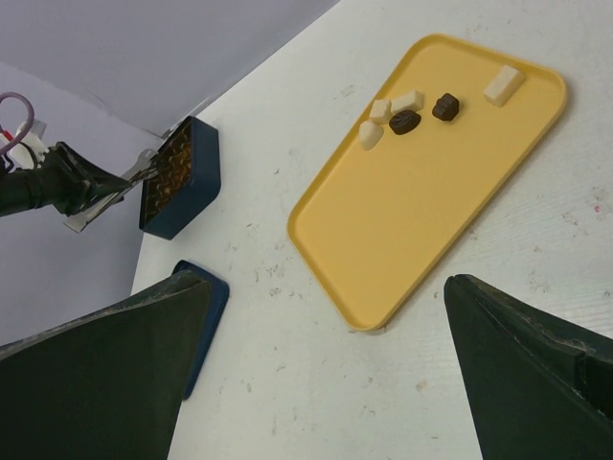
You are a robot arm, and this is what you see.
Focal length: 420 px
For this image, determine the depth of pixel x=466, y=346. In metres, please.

0.127 m

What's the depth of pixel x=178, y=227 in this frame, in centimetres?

80.4 cm

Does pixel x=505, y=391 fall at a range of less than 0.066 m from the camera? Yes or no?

No

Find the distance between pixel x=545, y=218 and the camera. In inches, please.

12.9 in

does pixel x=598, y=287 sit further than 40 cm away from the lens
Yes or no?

No

